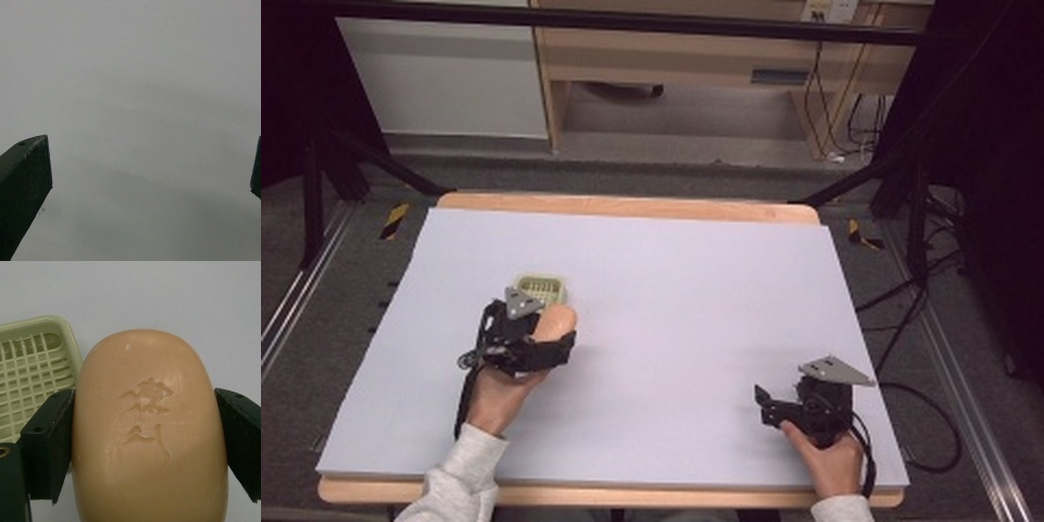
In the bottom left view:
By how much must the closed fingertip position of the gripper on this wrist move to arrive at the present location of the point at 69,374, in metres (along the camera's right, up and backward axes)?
(-0.052, 0.021, -0.070)

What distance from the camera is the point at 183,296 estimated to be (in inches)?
10.71

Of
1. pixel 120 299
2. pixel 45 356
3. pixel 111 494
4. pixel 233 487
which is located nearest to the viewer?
pixel 111 494

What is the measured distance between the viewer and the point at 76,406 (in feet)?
0.266

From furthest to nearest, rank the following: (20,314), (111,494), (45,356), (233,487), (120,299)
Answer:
(120,299) > (20,314) > (45,356) > (233,487) > (111,494)

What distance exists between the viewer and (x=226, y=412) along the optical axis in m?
0.085

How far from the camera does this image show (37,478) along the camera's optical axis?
0.067m

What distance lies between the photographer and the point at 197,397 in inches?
3.01

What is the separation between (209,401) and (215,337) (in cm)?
18.2

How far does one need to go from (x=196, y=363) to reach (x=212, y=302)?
217mm

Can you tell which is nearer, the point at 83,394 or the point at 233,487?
the point at 83,394

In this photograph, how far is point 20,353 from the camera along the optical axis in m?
0.196

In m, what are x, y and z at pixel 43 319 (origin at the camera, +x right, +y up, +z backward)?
(-0.072, 0.060, -0.194)

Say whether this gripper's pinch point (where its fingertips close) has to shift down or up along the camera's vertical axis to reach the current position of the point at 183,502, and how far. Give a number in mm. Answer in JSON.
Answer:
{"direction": "down", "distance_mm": 23}

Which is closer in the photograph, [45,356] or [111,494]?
[111,494]

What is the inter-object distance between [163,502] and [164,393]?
31mm

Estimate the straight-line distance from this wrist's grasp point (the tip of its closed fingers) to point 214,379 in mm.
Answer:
124

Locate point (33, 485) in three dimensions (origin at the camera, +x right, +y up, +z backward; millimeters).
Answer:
(-28, -27, -67)

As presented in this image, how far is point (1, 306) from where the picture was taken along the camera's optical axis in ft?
0.802

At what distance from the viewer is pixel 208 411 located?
7.7 cm

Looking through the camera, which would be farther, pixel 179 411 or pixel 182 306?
pixel 182 306

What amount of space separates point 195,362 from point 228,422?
2.4cm

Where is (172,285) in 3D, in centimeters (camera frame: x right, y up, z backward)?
(4.9, 12.6, -28.1)

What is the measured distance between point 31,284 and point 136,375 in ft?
0.827

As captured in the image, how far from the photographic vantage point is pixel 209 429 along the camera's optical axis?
74 millimetres

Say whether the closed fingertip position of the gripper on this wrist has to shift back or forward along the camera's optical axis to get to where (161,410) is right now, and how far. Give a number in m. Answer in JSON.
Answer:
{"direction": "back", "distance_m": 0.042}
